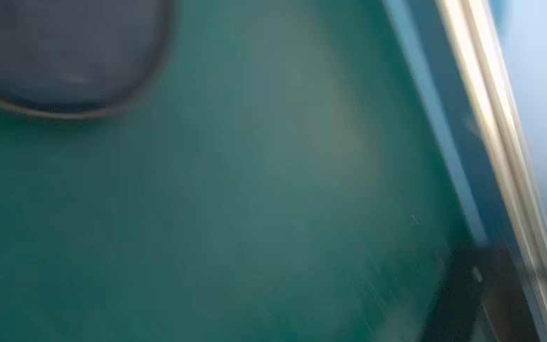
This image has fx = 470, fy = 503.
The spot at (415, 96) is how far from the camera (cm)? 53.7
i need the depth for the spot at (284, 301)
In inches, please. 12.9
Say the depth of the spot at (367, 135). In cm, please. 45.0
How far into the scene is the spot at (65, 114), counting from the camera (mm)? 239
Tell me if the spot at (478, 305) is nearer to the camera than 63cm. yep
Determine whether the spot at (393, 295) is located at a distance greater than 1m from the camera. nope
